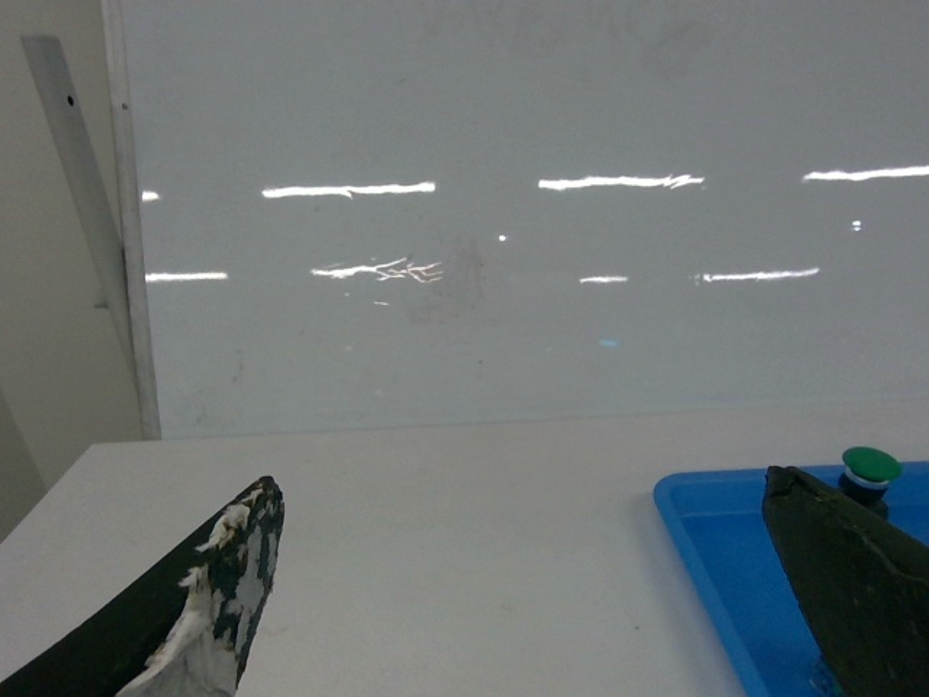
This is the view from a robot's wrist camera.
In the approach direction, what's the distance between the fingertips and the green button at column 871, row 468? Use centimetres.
25.9 centimetres
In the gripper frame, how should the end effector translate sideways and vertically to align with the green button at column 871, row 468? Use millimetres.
Right 282 millimetres, down 215 millimetres
